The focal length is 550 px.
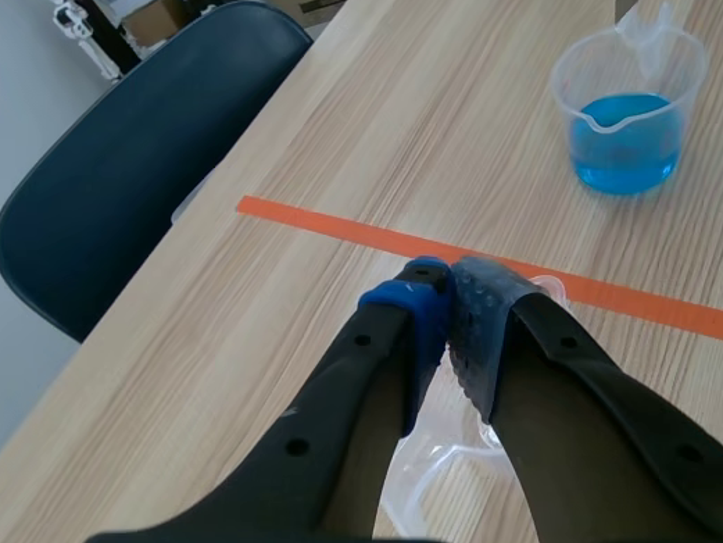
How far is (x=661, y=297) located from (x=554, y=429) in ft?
0.989

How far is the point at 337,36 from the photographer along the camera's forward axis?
2.168 feet

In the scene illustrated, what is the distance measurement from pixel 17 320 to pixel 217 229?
128.1 centimetres

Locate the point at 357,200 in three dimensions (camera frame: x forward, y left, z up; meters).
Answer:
(0.492, 0.003, 0.063)

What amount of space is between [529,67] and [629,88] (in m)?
0.138

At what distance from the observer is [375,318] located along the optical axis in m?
0.096

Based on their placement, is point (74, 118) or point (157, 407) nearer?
point (157, 407)

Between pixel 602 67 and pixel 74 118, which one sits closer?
pixel 602 67

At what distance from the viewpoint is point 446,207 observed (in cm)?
45.0

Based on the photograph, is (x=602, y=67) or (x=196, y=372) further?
(x=196, y=372)

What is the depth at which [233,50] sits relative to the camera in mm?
653

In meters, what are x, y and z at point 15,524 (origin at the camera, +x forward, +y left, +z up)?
(0.433, 0.268, -0.197)

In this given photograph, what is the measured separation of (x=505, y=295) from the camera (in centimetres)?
10.2

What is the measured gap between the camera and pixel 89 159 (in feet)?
1.983

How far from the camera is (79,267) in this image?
58.3cm

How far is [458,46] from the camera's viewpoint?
566mm

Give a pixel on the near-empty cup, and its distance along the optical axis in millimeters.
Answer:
(428, 479), 332 millimeters

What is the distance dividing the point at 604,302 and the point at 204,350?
12.35 inches
